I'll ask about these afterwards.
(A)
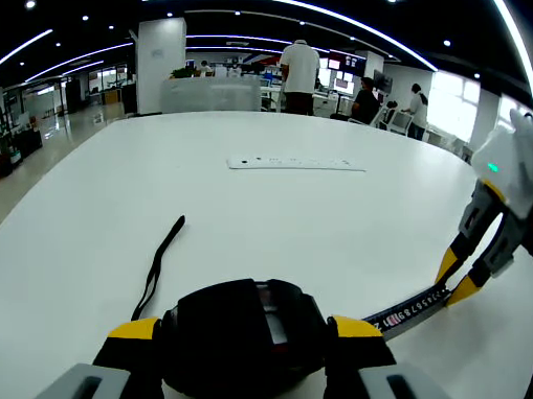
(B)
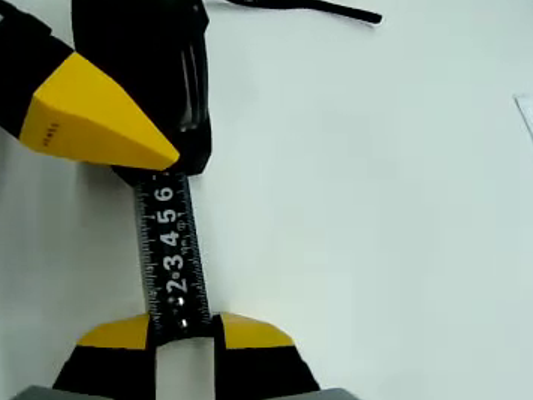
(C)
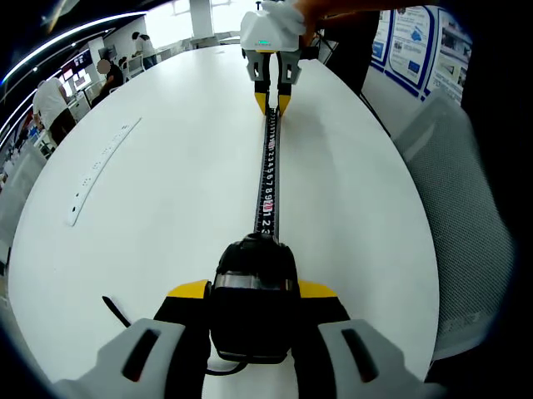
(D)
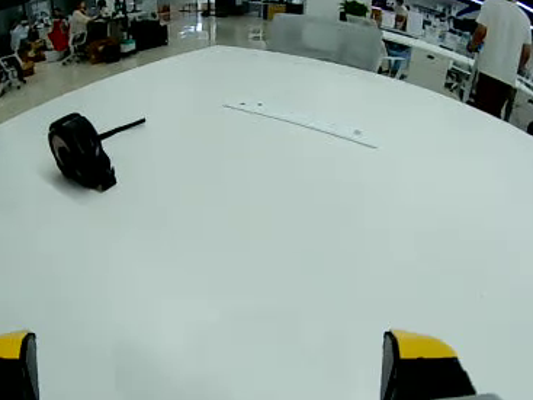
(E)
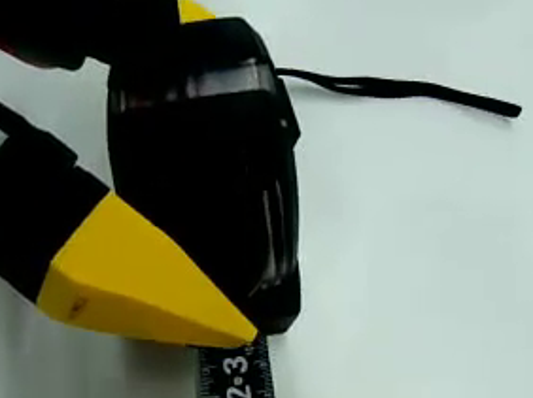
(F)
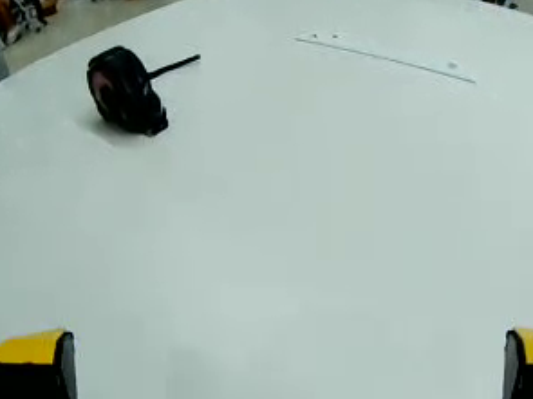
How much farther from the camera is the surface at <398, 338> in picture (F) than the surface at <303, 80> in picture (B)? 4.3 cm.
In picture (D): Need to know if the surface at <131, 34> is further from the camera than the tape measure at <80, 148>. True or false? True.
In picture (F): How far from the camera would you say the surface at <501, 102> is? ~42.0 cm.
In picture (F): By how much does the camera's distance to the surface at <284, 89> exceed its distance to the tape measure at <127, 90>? ~8.6 cm.
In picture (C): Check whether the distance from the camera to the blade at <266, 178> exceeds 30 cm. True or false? False.
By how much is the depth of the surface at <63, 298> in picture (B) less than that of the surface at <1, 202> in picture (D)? 18.9 cm.
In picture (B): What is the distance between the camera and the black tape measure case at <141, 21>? ~7.9 cm.
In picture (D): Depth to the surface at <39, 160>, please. ~39.7 cm.
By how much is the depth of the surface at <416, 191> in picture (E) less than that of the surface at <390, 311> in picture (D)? 8.5 cm.
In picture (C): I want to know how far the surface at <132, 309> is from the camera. ~12.4 cm.
